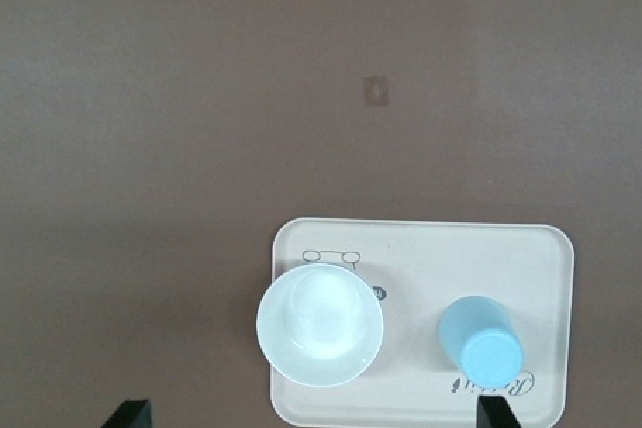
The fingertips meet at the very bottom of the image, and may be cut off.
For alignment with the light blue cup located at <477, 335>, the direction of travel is right.
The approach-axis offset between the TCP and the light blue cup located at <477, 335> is 31.3 cm.
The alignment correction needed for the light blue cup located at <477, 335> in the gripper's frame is 12.1 cm to the right and 8.4 cm down.
